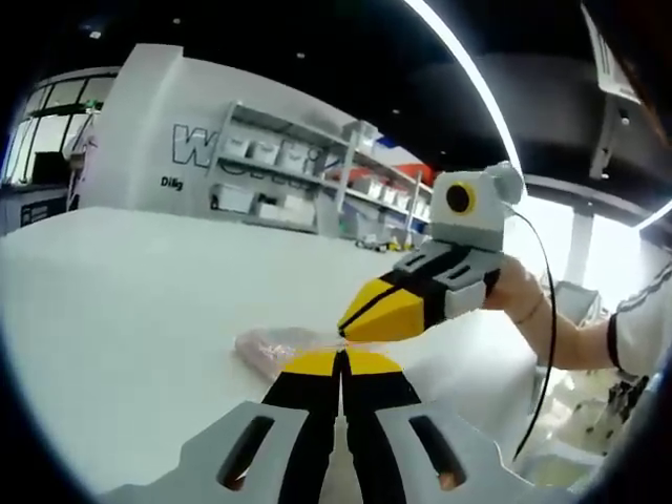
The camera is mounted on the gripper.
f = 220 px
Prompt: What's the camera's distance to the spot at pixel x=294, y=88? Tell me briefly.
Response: Roughly 9.4 feet.

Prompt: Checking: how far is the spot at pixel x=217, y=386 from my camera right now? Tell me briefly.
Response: Around 0.4 feet.

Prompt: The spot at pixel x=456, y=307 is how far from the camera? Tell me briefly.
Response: The depth is 0.5 feet.

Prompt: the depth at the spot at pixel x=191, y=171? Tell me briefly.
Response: 7.5 feet, roughly.

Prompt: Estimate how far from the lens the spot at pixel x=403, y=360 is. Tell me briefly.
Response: Roughly 0.8 feet.

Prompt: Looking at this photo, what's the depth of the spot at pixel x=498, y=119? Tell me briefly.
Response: Roughly 6.4 feet.

